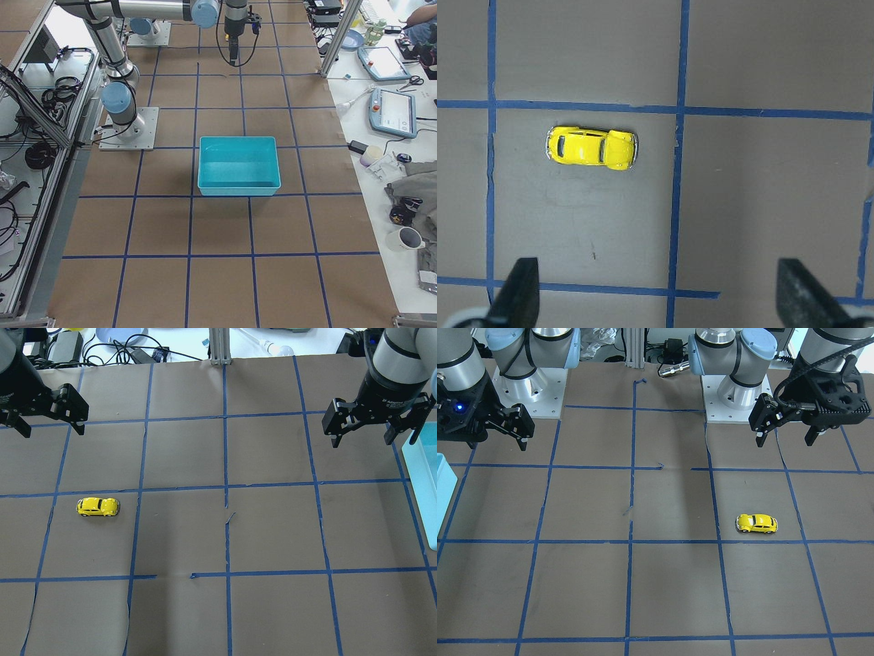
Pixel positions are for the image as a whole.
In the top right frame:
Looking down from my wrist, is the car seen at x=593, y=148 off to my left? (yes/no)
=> Yes
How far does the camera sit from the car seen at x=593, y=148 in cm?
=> 46.4 cm
